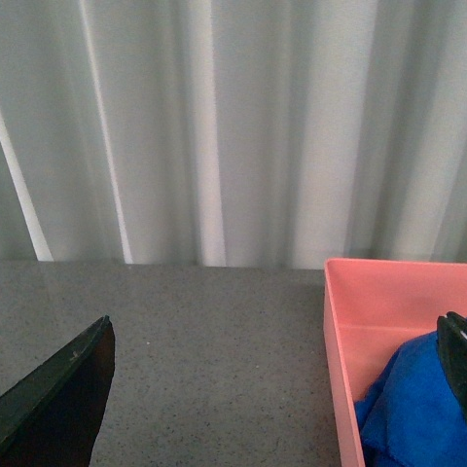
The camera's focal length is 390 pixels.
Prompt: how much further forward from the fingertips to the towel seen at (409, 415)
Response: Something like 5.3in.

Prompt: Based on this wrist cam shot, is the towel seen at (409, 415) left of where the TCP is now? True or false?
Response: False.

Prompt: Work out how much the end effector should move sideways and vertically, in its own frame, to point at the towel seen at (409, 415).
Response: The gripper should go 5.6in right and 9.0in down.

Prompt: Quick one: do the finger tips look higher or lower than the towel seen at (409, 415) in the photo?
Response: The finger tips are higher in the photo.

